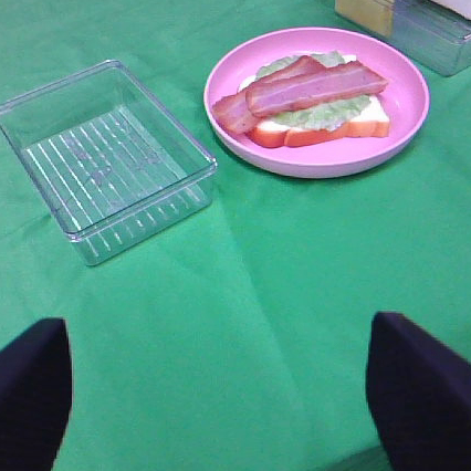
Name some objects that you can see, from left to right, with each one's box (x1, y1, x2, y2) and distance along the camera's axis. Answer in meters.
pink plate: [203, 28, 429, 178]; 0.528 m
bacon slice: [212, 55, 327, 134]; 0.510 m
bacon slice: [245, 61, 388, 118]; 0.526 m
white bread slice: [247, 95, 390, 148]; 0.502 m
green lettuce leaf: [257, 51, 370, 130]; 0.503 m

